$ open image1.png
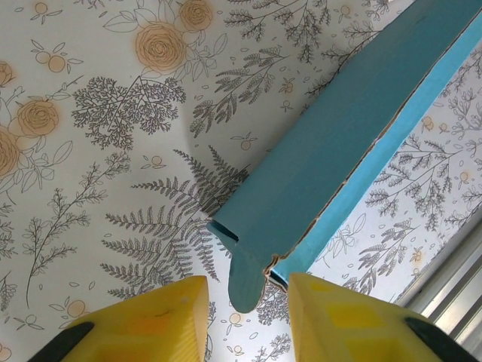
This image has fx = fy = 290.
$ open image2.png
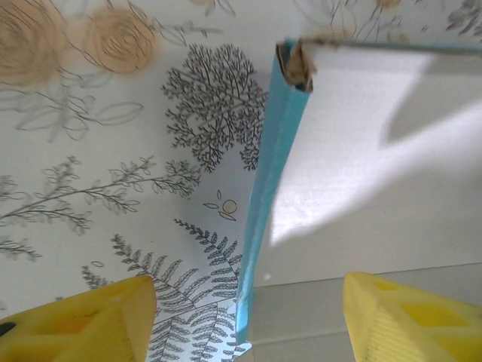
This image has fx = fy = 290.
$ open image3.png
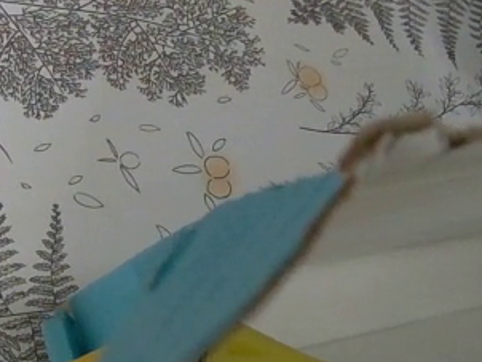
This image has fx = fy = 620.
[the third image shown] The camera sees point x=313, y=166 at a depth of twenty-four centimetres.
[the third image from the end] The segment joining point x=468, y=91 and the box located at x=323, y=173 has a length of twenty-eight centimetres.
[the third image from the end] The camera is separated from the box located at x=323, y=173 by twelve centimetres.
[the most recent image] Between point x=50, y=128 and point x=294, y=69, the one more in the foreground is point x=50, y=128.
